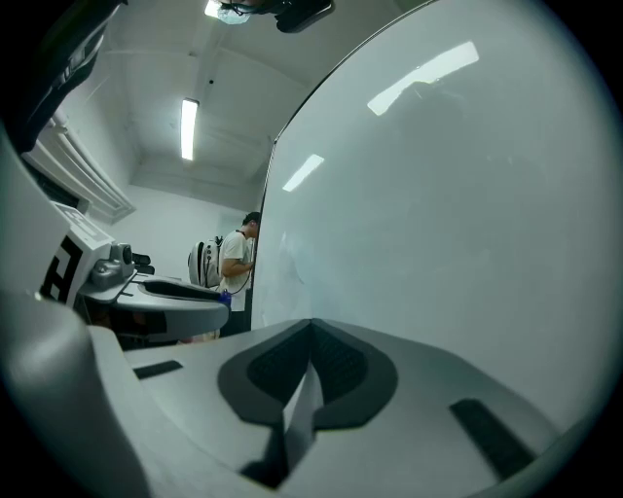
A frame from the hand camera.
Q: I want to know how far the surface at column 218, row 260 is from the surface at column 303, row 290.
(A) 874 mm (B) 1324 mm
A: (B)
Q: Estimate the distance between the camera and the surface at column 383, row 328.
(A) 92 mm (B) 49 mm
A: (A)
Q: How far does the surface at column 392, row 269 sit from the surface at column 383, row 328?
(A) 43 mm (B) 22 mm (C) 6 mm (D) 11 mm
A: (A)
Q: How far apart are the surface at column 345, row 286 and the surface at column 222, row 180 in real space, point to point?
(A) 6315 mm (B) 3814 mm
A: (B)
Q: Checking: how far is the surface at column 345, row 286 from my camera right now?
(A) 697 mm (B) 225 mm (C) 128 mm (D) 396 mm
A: (C)
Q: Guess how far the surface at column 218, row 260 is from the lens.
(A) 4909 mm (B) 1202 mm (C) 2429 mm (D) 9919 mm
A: (B)
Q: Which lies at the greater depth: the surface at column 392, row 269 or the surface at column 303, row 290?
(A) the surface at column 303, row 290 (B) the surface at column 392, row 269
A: (A)
